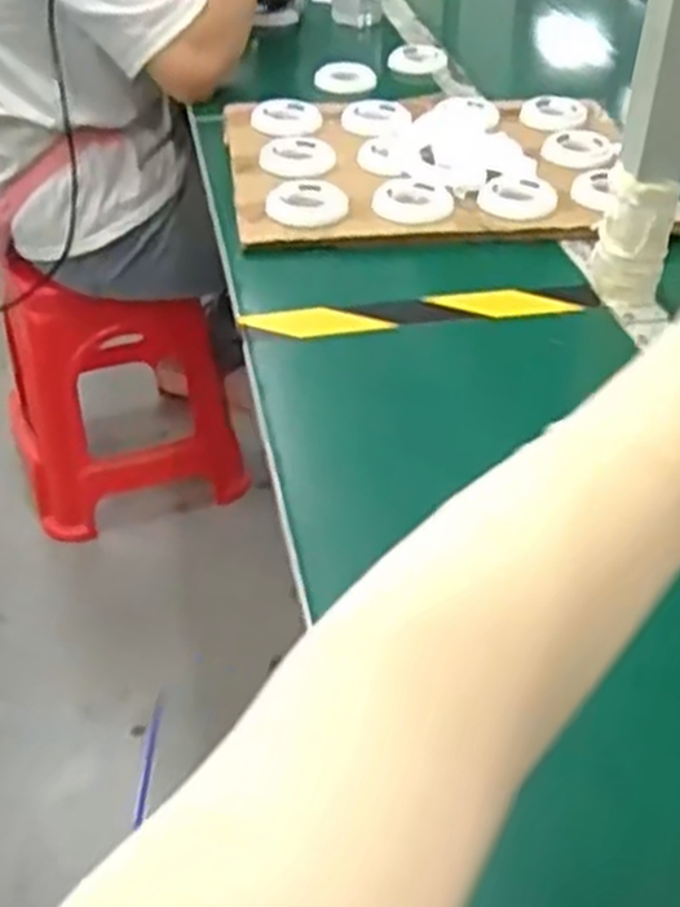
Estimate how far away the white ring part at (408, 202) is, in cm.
91.7
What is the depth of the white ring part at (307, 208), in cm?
90.1
